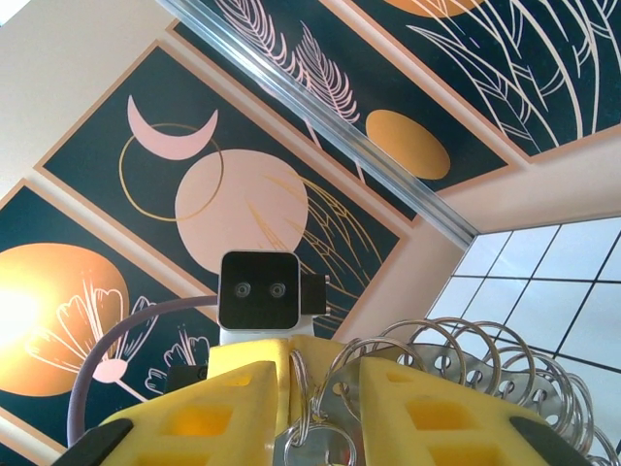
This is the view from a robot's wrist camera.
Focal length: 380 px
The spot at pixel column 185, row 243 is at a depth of 27.9 in.
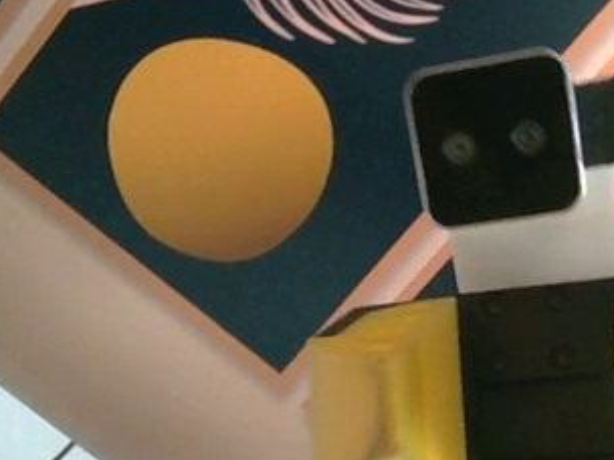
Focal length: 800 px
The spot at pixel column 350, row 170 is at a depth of 25.7 in.
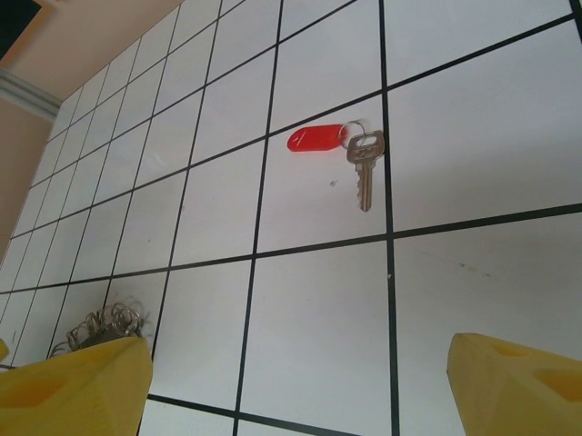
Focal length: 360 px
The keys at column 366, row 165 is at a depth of 8.7 in.
